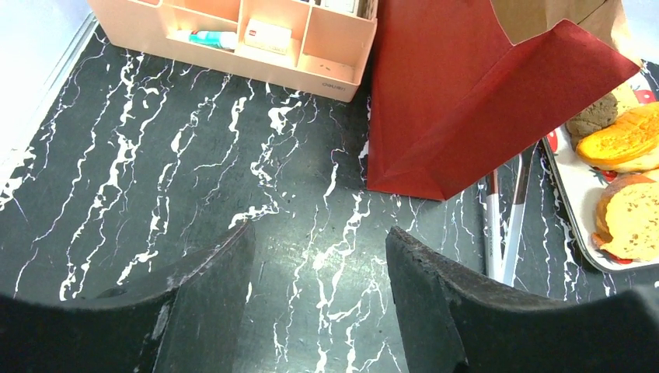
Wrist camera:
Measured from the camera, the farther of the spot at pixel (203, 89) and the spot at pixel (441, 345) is the spot at pixel (203, 89).
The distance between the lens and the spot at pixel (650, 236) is 18.0 inches.
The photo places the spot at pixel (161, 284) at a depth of 3.2 inches.
